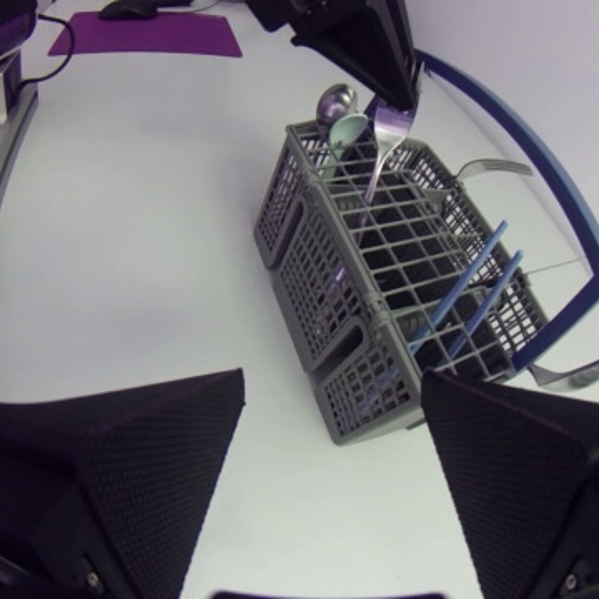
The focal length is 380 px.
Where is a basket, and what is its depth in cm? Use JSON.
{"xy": [365, 263], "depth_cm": 20.8}
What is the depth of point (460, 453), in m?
0.082
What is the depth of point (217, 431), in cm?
9.0
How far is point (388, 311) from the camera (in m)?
0.196
